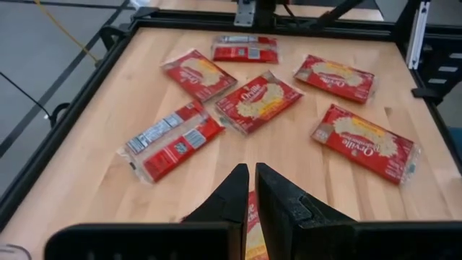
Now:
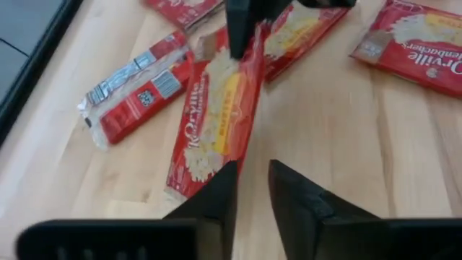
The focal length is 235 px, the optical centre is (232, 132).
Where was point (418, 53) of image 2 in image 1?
[347, 140]
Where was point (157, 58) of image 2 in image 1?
[184, 120]
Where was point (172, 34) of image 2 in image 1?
[192, 103]
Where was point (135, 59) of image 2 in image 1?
[164, 119]
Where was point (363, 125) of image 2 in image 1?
[317, 180]
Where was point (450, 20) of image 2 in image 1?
[363, 123]
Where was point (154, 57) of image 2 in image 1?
[181, 119]
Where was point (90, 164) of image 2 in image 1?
[126, 193]
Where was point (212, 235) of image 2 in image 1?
on the gripper
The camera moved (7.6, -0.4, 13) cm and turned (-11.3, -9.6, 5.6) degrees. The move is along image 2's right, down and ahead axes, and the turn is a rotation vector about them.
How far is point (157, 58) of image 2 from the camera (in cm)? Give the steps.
In image 1: (184, 120)
Lens distortion: small
With the camera's turn undone = (184, 120) rotated by (11.3, 9.6, -5.6) degrees = (220, 76)
Shift in x = 220 − 157 = 63 px
Pixels from centre = 220 − 232 = -12 px
Depth = (focal length × move right − pixels from centre × move ahead) / shift = (235 × 7.6 − (-12) × 13) / 63 = (1786 − (-156)) / 63 = 1942 / 63 = 30.8 cm
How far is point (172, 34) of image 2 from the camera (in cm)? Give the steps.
In image 1: (192, 103)
Lens distortion: small
With the camera's turn undone = (192, 103) rotated by (11.3, 9.6, -5.6) degrees = (226, 57)
Shift in x = 226 − 172 = 54 px
Pixels from centre = 226 − 232 = -6 px
Depth = (focal length × move right − pixels from centre × move ahead) / shift = (235 × 7.6 − (-6) × 13) / 54 = (1786 − (-78)) / 54 = 1864 / 54 = 34.5 cm
